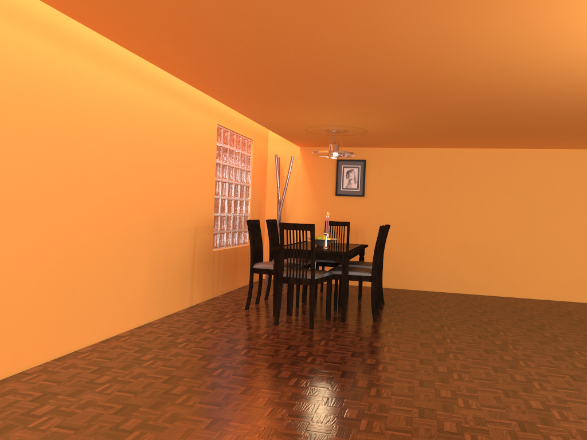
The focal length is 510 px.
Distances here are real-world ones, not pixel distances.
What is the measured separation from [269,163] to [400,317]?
2945 mm

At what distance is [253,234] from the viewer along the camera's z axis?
460 centimetres

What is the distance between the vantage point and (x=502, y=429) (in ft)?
7.05

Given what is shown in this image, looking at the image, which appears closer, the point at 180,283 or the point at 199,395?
the point at 199,395

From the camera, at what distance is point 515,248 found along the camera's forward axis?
585 centimetres

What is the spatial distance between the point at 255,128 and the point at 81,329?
3.57 meters

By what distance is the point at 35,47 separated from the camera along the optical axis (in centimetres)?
264

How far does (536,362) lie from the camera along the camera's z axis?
3189 millimetres

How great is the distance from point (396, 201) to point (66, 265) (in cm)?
417

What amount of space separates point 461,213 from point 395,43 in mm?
3943

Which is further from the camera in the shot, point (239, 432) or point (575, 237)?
point (575, 237)

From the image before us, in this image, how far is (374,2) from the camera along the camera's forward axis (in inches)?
77.9

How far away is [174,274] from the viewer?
4.23 m

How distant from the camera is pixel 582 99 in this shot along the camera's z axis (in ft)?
11.1

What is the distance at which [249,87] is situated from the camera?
3443mm

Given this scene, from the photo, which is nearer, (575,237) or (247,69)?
(247,69)

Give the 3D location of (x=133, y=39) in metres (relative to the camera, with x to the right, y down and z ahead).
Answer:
(-0.79, -0.90, 2.53)

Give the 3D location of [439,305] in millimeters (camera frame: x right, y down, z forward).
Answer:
(1476, 864, 5124)

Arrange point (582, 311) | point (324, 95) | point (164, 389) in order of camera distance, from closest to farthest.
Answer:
point (164, 389)
point (324, 95)
point (582, 311)

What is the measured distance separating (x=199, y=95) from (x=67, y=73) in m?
1.75

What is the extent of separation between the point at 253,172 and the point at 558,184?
3.49m

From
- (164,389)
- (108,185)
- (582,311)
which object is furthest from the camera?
(582,311)

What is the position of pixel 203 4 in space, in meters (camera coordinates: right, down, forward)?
(-0.36, -0.88, 2.07)
